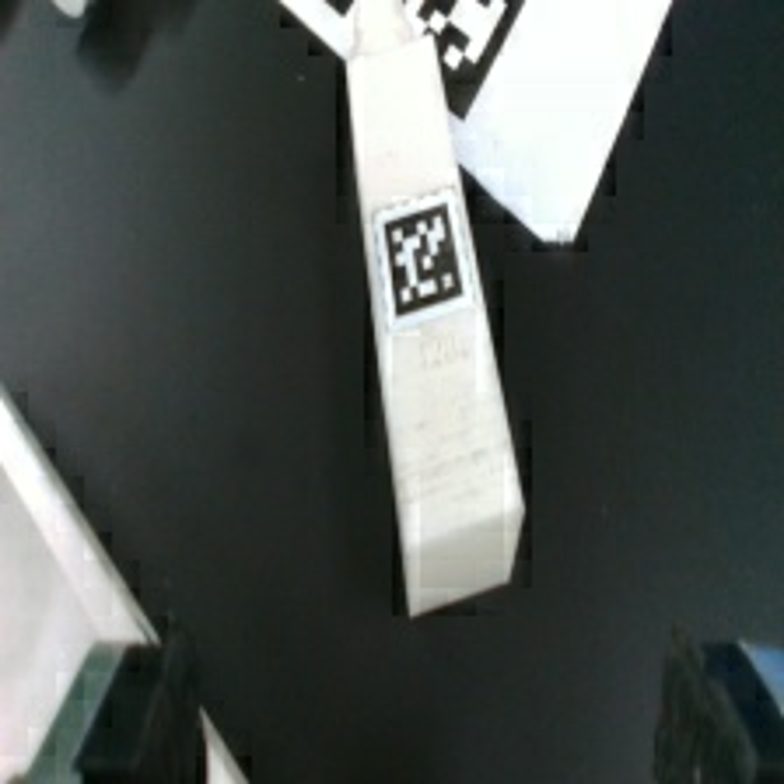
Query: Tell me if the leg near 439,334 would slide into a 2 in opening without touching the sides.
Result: Yes.
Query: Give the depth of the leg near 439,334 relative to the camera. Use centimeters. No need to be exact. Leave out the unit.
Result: 15
